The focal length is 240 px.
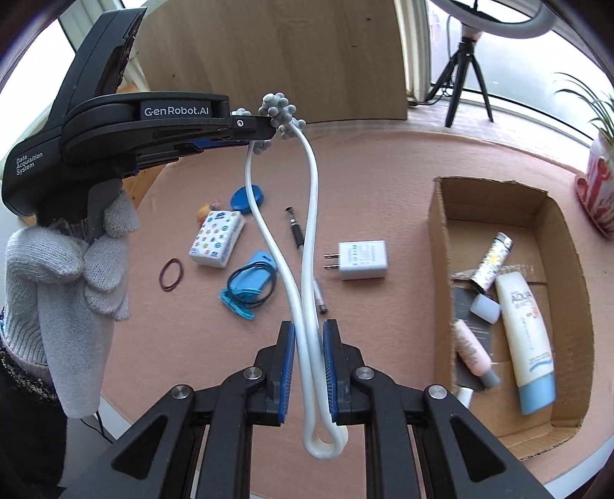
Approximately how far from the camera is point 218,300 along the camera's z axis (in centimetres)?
27.1

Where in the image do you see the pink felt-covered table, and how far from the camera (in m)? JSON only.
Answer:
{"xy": [384, 161], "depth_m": 0.313}

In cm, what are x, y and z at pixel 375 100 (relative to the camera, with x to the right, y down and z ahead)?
(12.4, -30.5, 34.6)

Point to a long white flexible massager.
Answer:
(311, 216)

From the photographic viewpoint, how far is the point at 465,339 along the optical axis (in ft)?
0.536

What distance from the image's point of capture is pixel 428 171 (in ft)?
0.944

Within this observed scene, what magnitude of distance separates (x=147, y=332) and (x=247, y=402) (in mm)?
309

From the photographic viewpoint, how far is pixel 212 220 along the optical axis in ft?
0.976

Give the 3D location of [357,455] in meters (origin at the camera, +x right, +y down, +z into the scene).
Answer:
(0.044, 0.175, 0.162)

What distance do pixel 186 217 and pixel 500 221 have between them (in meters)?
0.470

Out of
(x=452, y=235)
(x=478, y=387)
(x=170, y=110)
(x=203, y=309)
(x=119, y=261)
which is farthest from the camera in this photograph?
(x=203, y=309)

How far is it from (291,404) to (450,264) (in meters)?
0.189

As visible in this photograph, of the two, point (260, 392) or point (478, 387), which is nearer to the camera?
point (260, 392)

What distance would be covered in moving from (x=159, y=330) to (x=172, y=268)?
0.096 meters

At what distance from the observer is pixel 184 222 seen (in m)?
0.359

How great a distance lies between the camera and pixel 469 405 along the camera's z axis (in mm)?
150

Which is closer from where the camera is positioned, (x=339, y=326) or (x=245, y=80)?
(x=339, y=326)

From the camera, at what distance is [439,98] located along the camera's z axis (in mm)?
379

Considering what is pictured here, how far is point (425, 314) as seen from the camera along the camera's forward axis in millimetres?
209
